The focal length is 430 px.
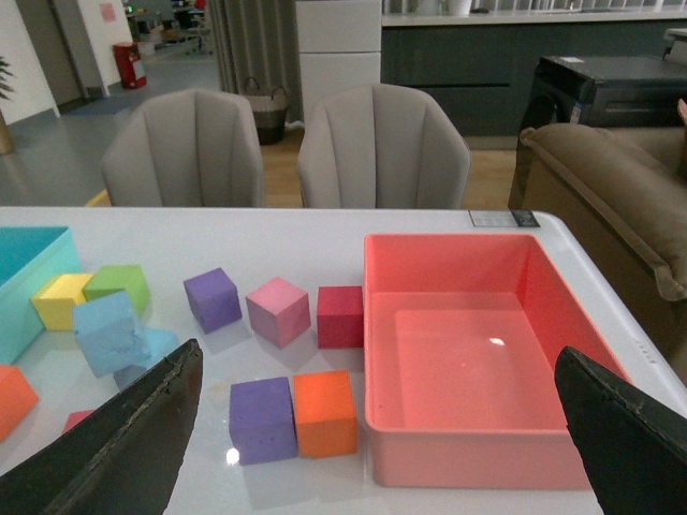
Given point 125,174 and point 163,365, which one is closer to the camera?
point 163,365

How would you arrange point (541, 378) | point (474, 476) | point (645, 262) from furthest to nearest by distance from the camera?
point (645, 262) → point (541, 378) → point (474, 476)

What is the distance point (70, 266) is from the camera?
67.8cm

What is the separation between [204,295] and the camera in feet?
1.927

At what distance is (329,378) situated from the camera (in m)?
0.456

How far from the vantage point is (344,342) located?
1.893ft

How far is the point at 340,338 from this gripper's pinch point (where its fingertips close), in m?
0.480

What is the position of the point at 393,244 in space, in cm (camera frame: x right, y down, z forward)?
(7.3, -2.7, 63.2)

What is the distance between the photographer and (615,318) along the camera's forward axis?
62.3 cm

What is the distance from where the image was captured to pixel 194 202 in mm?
1269

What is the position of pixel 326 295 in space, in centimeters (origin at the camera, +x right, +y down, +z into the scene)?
(-2.3, 4.5, 58.4)

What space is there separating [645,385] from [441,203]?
67.4cm

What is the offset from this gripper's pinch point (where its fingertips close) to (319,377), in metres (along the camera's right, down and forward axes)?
(-0.034, 0.100, 0.357)

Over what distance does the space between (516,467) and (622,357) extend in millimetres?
279

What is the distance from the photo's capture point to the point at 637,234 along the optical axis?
1013 millimetres

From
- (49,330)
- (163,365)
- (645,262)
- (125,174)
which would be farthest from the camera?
(125,174)

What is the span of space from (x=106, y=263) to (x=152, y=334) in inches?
13.73

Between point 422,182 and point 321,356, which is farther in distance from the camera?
point 422,182

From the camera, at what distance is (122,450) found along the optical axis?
0.069 metres

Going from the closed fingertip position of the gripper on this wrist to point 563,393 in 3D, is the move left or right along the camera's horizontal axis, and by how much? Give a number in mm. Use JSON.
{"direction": "right", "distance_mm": 42}

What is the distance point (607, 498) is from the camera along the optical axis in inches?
3.28

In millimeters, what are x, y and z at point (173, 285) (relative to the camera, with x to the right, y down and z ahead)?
(-288, 39, 721)

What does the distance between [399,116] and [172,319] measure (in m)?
0.745

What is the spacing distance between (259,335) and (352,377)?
15.6 centimetres

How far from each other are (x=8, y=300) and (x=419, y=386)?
0.543 meters

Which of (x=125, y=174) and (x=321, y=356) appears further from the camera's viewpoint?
(x=125, y=174)

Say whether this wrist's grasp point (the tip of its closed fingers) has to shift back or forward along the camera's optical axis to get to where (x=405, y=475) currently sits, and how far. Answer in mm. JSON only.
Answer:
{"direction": "forward", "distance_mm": 304}
